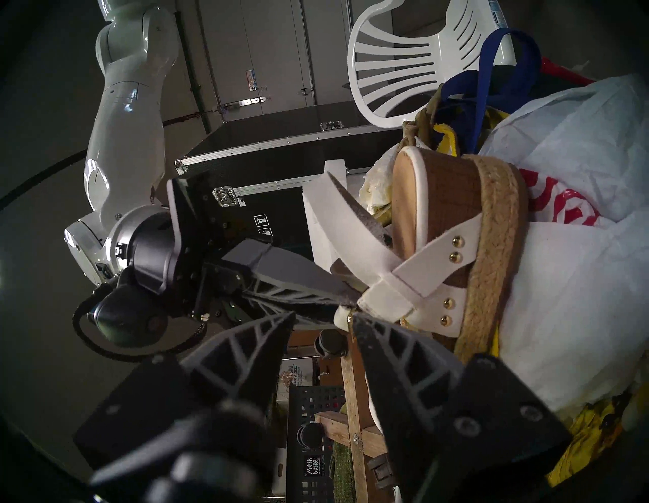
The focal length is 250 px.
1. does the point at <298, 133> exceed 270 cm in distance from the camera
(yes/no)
No
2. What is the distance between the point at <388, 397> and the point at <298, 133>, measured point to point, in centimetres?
Straight line: 120.4 cm.
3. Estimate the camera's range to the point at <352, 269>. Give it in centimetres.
12.8 cm from the camera.
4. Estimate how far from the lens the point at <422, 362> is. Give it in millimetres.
Roughly 82 mm.
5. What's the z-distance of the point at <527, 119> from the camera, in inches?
5.1 in from the camera.
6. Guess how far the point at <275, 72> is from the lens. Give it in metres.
That's 2.503 m.
